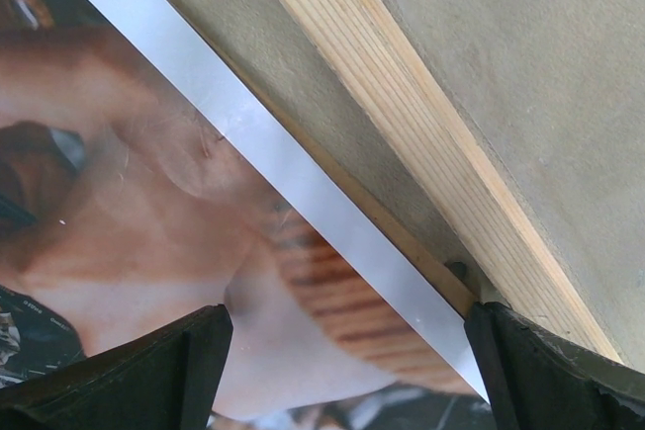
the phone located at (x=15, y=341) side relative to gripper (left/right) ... left
